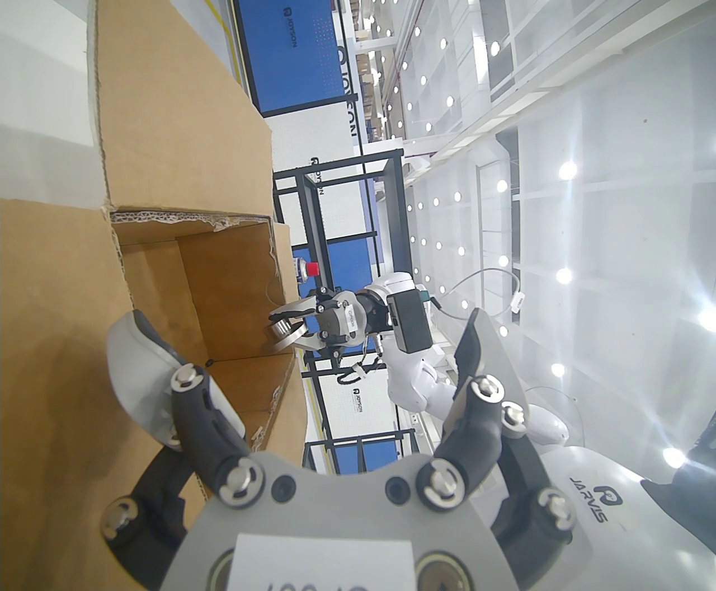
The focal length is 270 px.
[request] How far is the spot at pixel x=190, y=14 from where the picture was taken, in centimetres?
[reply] Somewhere near 174.9 cm.
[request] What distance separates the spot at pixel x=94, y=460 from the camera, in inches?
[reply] Approximately 4.0 in.
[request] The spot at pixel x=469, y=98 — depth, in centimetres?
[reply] Roughly 456.4 cm from the viewpoint.
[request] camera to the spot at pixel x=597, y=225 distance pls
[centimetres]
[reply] About 363.5 cm from the camera.
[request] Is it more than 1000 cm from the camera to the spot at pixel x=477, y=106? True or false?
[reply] false
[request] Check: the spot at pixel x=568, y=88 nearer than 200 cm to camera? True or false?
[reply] false
